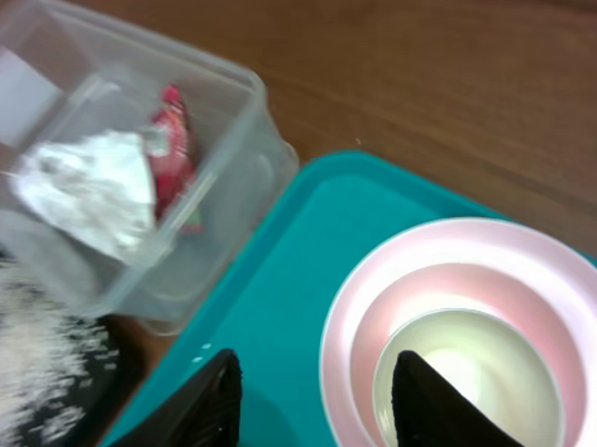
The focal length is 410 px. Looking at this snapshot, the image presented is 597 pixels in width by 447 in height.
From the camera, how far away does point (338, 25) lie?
1.356 feet

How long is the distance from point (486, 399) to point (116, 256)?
29.6 centimetres

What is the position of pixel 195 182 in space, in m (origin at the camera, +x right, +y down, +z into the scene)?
(-0.062, -0.025, 0.250)

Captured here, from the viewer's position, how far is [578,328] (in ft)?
0.78

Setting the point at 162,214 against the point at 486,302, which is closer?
the point at 486,302

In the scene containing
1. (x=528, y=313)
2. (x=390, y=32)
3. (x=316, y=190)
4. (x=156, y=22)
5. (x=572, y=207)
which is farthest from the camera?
(x=156, y=22)

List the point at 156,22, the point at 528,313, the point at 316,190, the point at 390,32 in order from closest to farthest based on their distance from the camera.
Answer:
the point at 528,313
the point at 316,190
the point at 390,32
the point at 156,22

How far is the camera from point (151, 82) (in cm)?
42.0

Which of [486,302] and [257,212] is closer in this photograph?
[486,302]

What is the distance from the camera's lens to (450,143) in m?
0.32

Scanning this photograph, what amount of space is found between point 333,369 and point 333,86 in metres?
0.25

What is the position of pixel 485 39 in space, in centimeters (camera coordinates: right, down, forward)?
(16.4, -16.2, 35.1)

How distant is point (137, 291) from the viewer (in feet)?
0.81

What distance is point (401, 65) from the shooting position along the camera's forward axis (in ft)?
1.21

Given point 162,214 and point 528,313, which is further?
point 162,214

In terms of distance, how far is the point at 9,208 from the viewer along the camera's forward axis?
39.3 cm

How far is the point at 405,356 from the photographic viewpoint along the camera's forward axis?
0.09 m

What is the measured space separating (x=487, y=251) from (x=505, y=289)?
0.087ft

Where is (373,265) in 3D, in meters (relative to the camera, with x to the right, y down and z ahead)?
(0.052, 0.029, 0.283)

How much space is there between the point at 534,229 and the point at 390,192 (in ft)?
0.34

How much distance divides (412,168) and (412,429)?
0.889 feet

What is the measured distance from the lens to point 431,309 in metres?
0.27

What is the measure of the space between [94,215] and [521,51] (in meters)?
0.39
